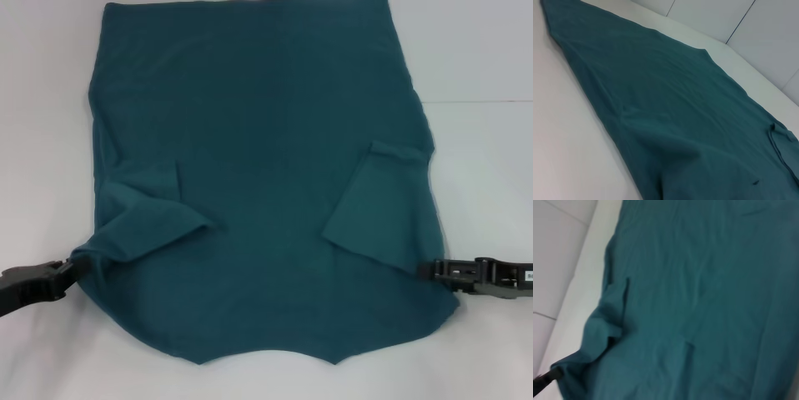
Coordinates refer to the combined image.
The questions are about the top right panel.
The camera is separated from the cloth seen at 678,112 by 0.409 metres.
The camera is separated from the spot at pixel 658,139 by 0.289 metres.
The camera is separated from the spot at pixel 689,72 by 0.614 metres.
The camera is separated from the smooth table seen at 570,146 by 0.244 metres.
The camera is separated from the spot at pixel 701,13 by 1.117 metres.
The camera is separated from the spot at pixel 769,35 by 1.112 metres.
